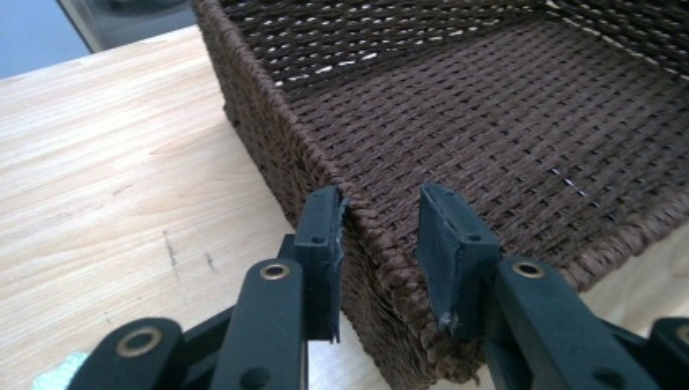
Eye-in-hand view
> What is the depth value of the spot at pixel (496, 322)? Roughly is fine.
It's 0.07 m away.
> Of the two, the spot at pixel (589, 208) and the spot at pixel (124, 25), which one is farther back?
That would be the spot at pixel (124, 25).
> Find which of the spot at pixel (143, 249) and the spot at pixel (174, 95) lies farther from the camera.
The spot at pixel (174, 95), I'd say.
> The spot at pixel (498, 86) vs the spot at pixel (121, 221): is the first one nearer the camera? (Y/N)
N
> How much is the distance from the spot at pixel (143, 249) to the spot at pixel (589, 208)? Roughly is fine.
Around 0.30 m, point to point.
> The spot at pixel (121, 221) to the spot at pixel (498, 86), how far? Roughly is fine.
It comes to 0.32 m.
